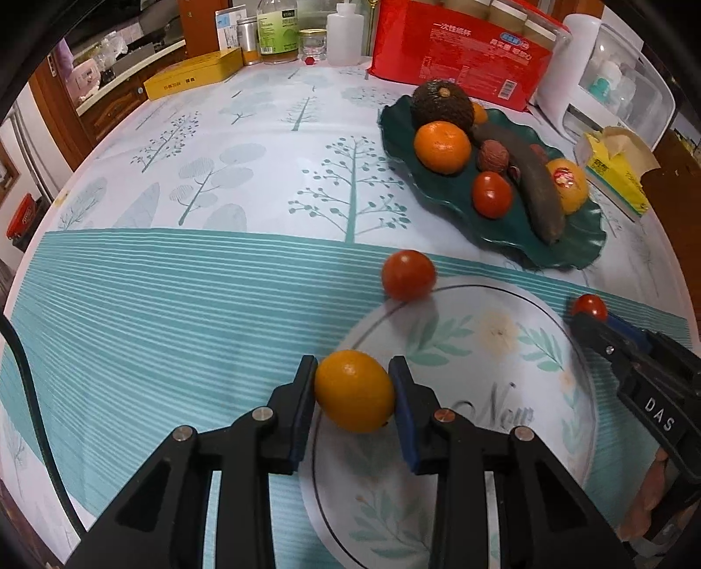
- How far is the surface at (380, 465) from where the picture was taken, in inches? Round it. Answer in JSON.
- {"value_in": 4}
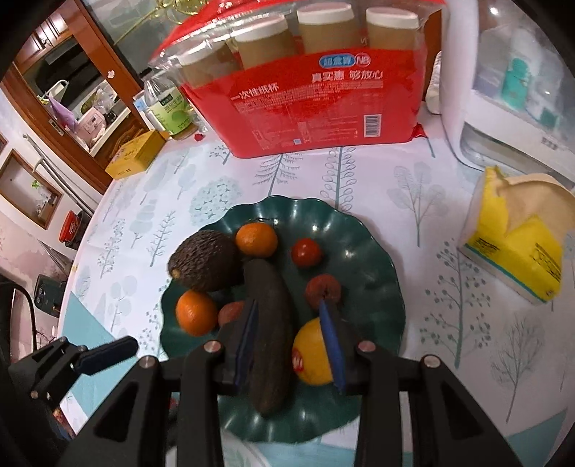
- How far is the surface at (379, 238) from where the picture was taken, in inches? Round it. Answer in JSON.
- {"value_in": 8}
